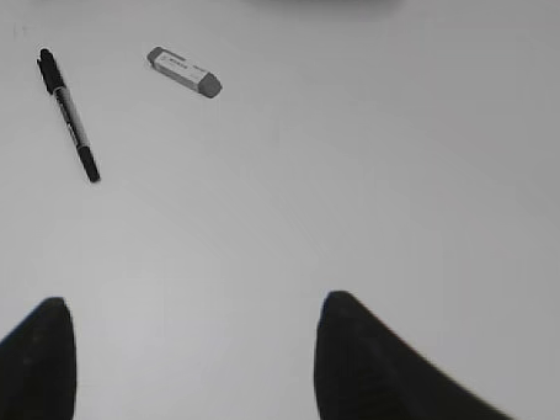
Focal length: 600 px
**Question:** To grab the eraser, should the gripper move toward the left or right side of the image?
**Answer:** Left

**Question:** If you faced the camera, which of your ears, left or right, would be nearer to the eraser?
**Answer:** Right

